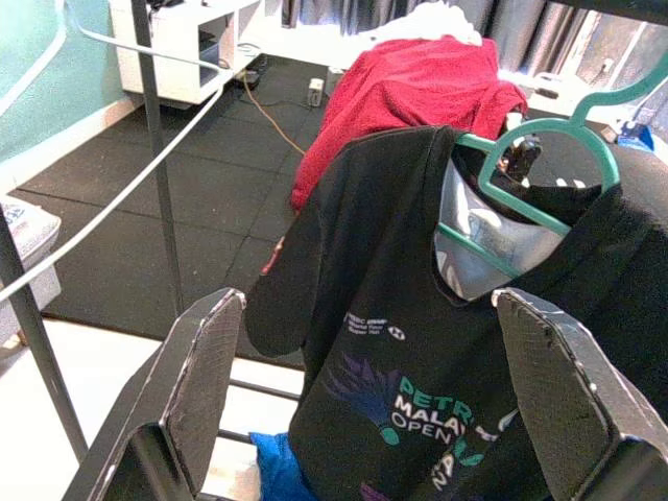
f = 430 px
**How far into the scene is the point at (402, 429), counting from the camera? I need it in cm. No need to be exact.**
49

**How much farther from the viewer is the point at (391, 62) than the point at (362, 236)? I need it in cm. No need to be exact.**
107

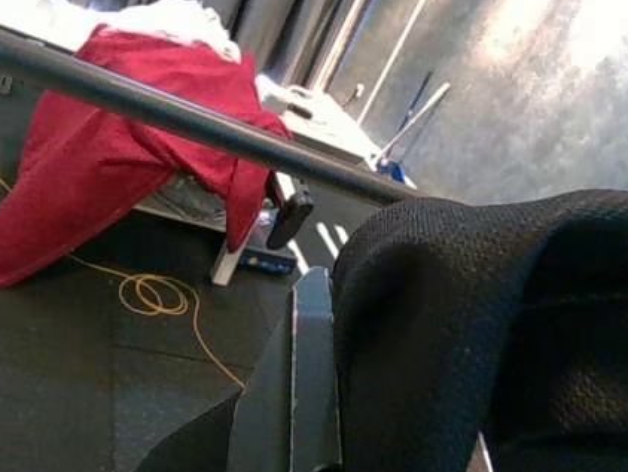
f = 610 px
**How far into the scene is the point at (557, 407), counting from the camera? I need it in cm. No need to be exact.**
8

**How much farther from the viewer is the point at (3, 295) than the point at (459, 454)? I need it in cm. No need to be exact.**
122

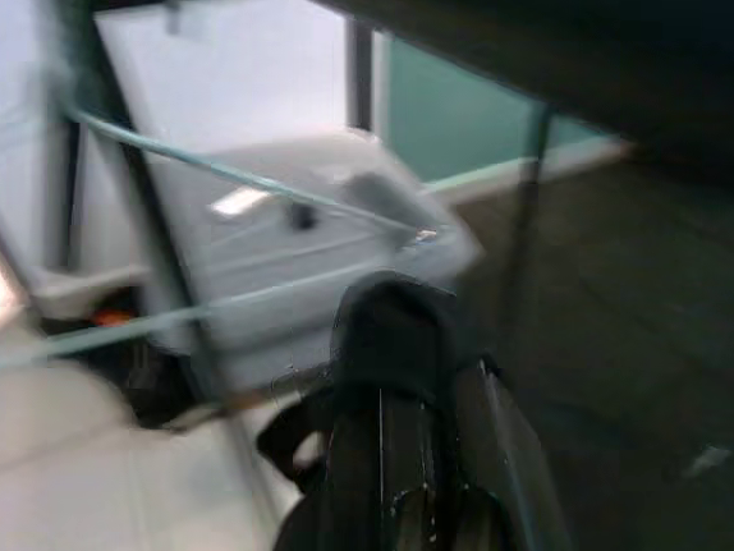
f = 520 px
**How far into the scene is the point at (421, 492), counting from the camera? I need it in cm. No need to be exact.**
7

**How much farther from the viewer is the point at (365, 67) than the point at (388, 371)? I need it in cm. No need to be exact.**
108

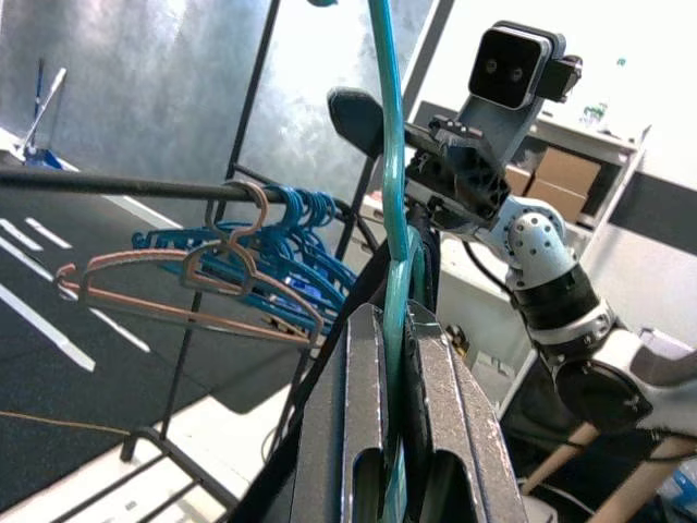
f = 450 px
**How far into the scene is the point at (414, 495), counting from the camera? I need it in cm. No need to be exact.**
7

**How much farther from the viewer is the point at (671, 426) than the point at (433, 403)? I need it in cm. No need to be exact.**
25

